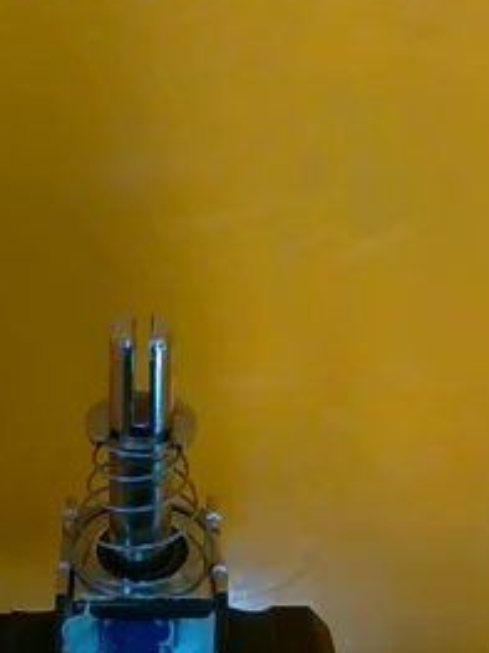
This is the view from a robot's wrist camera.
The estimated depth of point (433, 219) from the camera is 0.11 meters.
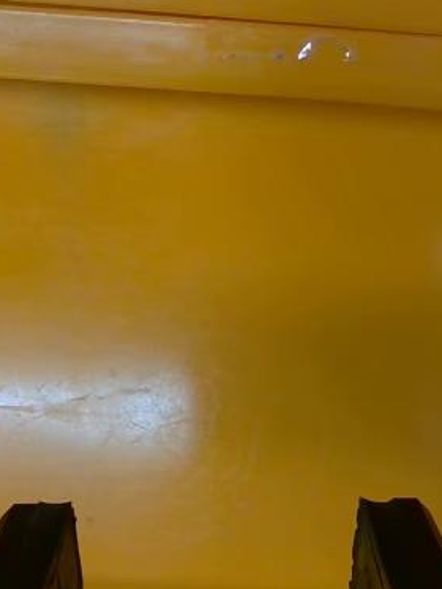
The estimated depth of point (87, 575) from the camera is 0.28 meters.
